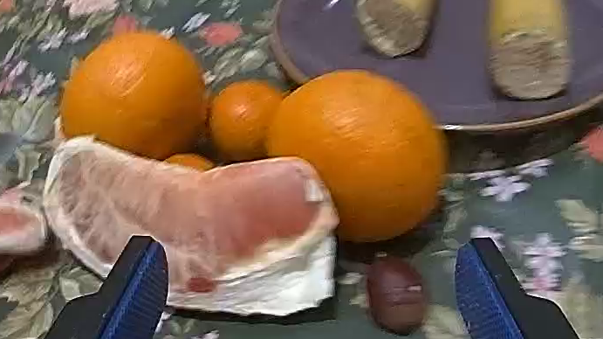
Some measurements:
**Once the picture is given a quarter turn to the left, is the dark brown date-like fruit at pixel x=396, y=294 positioned higher or lower than the small tangerine at pixel x=243, y=119?
A: lower B: higher**
B

**If the items were numbered upward starting from the bottom of the picture, which of the small tangerine at pixel x=243, y=119 or the dark brown date-like fruit at pixel x=396, y=294 gets the smaller number?
A: the dark brown date-like fruit B: the small tangerine**
A

**Pulling a string tight with the small tangerine at pixel x=243, y=119 as the anchor and the dark brown date-like fruit at pixel x=396, y=294 as the far end, which way does it stretch in the image, right or left?
A: right B: left**
A

